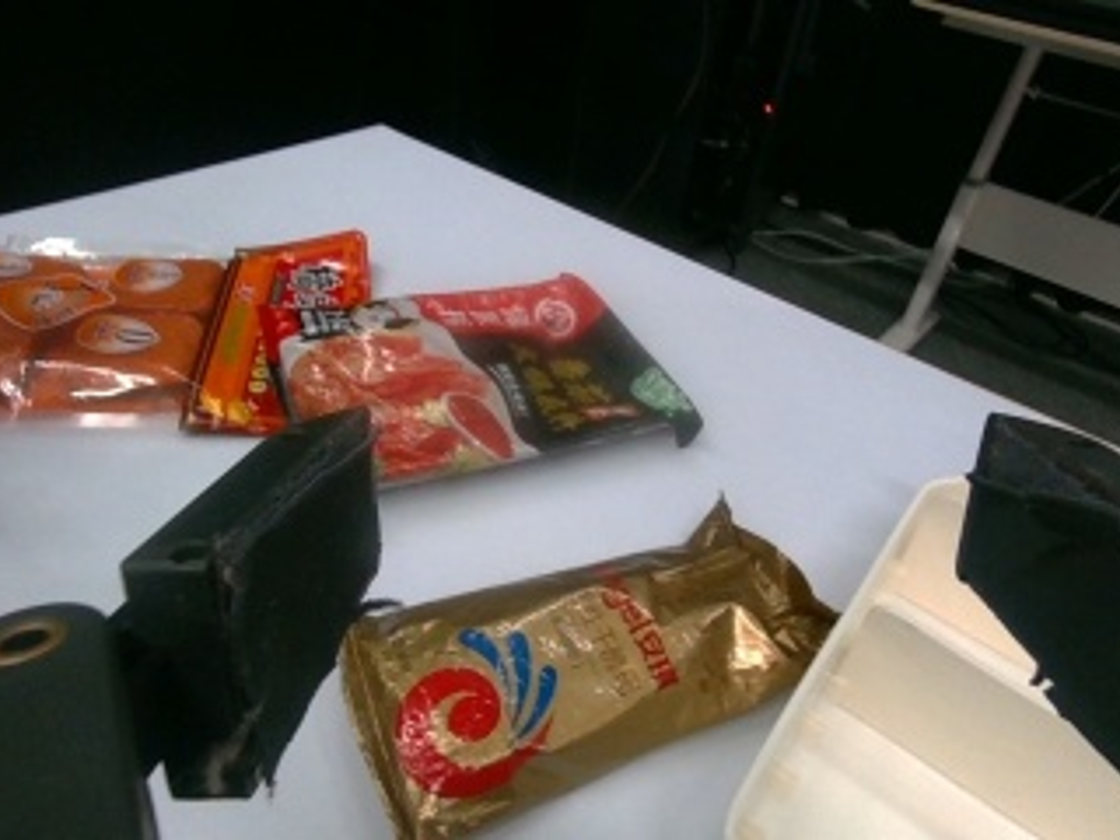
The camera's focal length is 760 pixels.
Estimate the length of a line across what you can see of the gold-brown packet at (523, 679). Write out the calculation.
Actual size ≈ 18.4 cm
Endpoints: (361, 748), (794, 566)
Apparent size = √((794 - 361)² + (748 - 566)²) = 470 px
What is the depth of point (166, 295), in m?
0.437
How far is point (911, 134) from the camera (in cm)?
205.9
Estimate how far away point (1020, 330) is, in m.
1.945
